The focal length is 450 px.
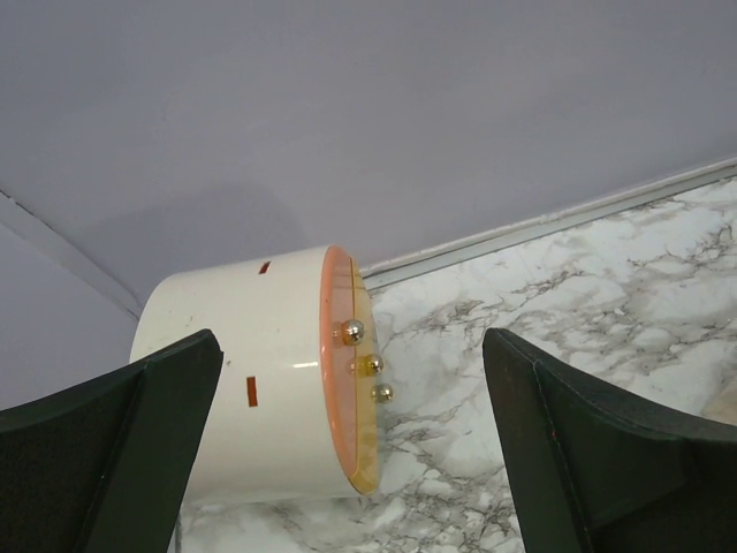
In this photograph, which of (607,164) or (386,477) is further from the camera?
(607,164)

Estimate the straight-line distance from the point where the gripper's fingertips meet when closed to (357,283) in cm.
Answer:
32.6

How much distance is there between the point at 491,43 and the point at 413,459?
1.493ft

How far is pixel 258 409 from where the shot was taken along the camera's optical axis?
33.5 centimetres

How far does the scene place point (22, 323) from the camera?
1.434 ft

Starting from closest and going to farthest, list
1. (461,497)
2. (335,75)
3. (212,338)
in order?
(212,338) → (335,75) → (461,497)

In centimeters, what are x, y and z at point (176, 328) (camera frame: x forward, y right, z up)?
(37.0, -16.1, -3.8)

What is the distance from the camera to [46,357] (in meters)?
0.453

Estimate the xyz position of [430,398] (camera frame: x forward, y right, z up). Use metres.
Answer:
(0.557, 0.071, -0.142)

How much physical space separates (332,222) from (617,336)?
1.271ft

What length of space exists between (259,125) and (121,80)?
0.127 meters

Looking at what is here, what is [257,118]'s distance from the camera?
0.455m

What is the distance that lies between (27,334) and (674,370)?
0.698m

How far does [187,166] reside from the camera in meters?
0.480

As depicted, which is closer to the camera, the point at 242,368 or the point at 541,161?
the point at 242,368

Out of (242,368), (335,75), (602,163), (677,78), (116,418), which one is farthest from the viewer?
(602,163)

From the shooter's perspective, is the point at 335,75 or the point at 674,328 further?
the point at 674,328

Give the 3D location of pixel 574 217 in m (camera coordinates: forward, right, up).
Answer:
(0.666, 0.298, 0.097)

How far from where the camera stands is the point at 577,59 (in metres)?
0.487

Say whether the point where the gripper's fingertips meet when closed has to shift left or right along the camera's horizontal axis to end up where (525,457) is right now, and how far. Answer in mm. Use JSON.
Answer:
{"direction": "right", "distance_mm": 45}

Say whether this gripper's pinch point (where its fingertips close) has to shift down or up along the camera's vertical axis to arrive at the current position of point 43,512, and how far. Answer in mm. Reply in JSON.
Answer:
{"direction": "down", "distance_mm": 17}

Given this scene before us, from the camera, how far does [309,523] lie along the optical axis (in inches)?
19.78

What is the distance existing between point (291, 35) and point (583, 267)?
0.466m

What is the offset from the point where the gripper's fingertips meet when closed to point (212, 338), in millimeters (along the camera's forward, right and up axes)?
(-5, -44, 1)

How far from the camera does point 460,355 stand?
22.82 inches

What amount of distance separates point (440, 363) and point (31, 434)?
536mm

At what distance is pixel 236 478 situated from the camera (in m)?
0.361
